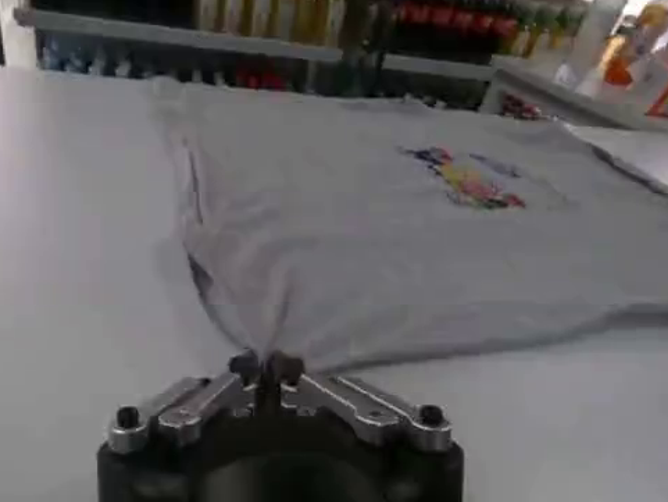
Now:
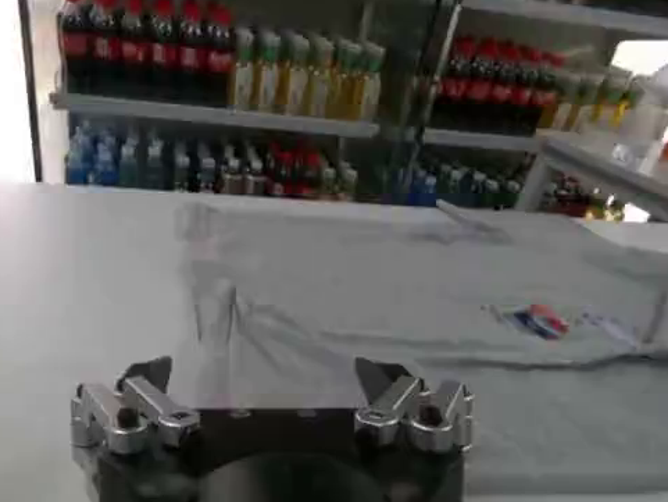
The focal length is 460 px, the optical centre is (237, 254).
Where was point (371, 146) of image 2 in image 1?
[335, 72]
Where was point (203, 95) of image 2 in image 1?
[169, 15]
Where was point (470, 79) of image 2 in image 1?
[432, 5]
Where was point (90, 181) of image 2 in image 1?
hidden
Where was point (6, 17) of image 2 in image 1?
out of view
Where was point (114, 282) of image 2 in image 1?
[61, 134]
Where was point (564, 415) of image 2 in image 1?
[425, 228]
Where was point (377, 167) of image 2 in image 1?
[340, 93]
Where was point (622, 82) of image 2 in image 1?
[580, 11]
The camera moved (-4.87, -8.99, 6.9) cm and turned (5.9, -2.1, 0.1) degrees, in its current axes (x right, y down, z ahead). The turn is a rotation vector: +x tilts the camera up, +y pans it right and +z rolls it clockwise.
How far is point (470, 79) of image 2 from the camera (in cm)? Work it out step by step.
Same point in image 1: (432, 5)
Lens distortion: small
Without the rotation = (432, 5) rotated by (-5.9, 2.1, -0.1) degrees = (442, 60)
Disparity in x = 442 − 470 = -28 px
Pixels from centre = 442 − 237 = 205 px
Depth = (focal length × move right − pixels from centre × move ahead) ÷ disparity = (460 × (-4.87) − 205 × 6.9) ÷ (-28) = (-2240.2 − 1414.5) ÷ (-28) = -3654.7 ÷ (-28) = 130.5 cm
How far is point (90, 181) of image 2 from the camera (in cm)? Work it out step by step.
Same point in image 1: hidden, so can't triangulate
Depth by eye ≈ 127.9 cm
